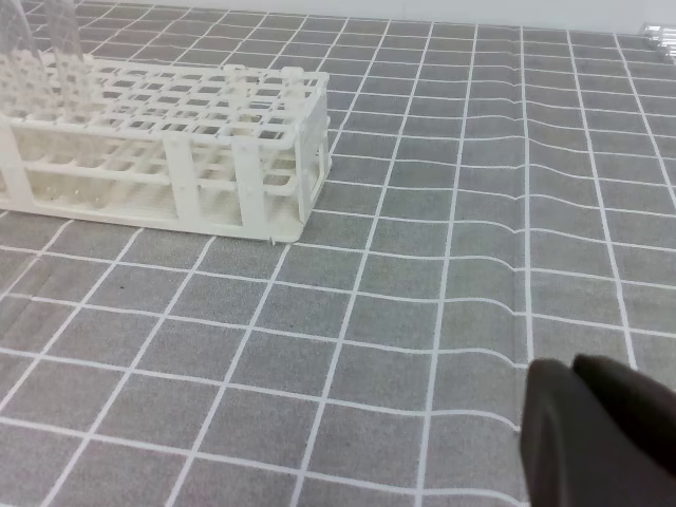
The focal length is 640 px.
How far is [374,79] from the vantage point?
594mm

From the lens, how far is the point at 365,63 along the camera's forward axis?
624mm

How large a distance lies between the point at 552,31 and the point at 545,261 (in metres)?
0.426

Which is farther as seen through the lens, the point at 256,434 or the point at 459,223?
the point at 459,223

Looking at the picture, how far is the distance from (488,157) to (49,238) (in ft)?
0.998

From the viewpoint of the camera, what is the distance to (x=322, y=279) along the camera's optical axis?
1.182 ft

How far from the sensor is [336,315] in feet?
1.104

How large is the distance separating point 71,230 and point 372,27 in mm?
444

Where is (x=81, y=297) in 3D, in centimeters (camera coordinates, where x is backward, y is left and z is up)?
(-35.1, 13.3, -1.4)

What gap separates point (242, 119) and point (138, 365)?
0.160m

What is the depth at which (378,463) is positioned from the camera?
26.5 centimetres

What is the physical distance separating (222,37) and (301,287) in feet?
1.413

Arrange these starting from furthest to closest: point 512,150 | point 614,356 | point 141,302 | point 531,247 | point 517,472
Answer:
point 512,150, point 531,247, point 141,302, point 614,356, point 517,472

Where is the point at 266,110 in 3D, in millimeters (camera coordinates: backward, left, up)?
(-387, 36, 97)

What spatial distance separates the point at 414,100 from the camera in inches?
21.85

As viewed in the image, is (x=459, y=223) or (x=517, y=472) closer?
(x=517, y=472)

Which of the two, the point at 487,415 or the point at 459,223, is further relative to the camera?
the point at 459,223

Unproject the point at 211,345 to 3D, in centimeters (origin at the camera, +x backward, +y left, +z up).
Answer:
(-32.0, 5.7, -3.7)

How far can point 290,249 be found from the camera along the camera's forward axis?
38.3 centimetres

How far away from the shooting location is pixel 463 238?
1.283 feet

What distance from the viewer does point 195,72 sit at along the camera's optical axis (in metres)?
0.433

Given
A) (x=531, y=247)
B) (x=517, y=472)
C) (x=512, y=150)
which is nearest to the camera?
(x=517, y=472)

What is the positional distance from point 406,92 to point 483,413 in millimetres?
360
